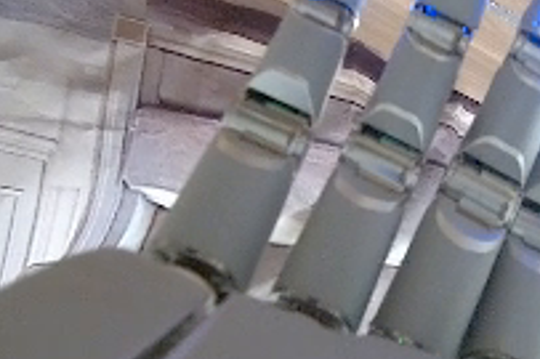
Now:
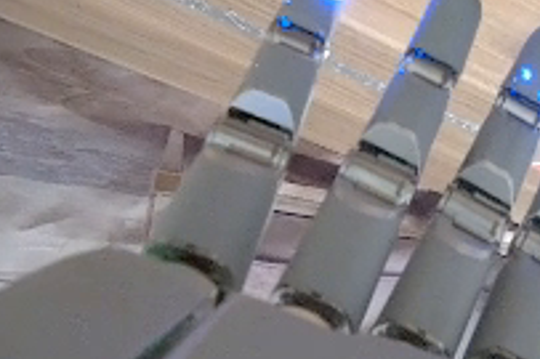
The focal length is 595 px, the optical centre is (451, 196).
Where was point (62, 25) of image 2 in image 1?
out of view
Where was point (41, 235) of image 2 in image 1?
out of view
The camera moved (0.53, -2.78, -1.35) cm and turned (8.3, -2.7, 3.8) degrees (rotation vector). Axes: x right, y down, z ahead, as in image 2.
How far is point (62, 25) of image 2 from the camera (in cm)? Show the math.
Same point in image 1: out of view, so can't triangulate
Estimated depth ≈ 51.5 cm
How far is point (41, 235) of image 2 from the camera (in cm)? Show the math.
Same point in image 1: out of view, so can't triangulate
Estimated depth ≈ 51.6 cm
